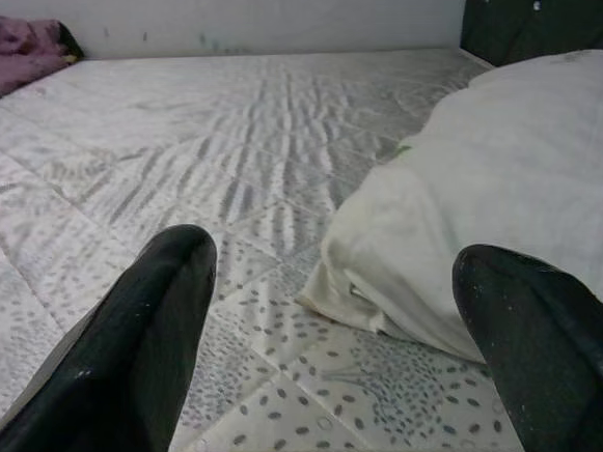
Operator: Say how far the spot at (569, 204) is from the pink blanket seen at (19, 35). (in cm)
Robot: Somewhere around 155.8 cm.
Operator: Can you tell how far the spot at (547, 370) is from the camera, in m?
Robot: 0.068 m or so.
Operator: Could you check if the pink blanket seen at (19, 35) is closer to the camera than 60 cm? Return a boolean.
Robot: false
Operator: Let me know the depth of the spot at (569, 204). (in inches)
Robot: Roughly 10.6 in.
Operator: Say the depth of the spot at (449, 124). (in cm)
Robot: Maybe 39.7 cm.
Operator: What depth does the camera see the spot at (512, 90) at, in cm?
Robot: 41.7 cm or so.
